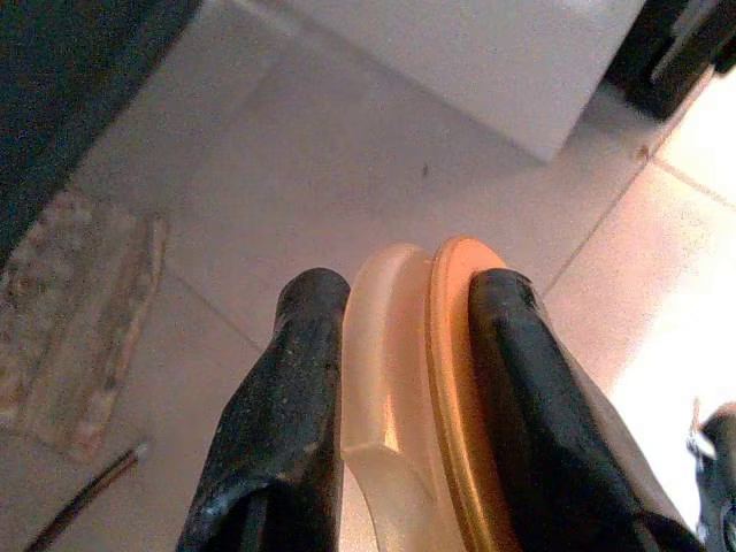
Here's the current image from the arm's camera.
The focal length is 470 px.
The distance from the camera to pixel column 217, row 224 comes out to 81.5 centimetres.
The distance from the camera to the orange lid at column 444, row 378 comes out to 7.3 centimetres.
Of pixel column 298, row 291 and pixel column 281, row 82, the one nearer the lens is pixel column 298, row 291.
